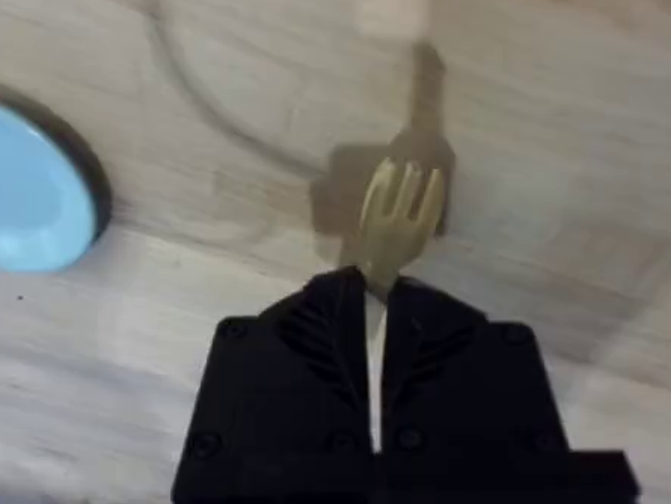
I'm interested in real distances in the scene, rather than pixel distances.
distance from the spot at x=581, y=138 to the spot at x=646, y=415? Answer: About 0.171 m.
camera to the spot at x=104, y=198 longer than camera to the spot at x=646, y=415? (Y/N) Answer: N.
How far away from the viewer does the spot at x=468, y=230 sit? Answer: About 0.213 m.
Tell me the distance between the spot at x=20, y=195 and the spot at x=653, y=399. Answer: About 0.298 m.
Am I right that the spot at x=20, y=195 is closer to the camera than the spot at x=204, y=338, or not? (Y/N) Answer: Y.
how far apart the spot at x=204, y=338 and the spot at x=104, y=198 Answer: About 0.084 m.
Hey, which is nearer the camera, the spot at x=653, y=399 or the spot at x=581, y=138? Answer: The spot at x=581, y=138.
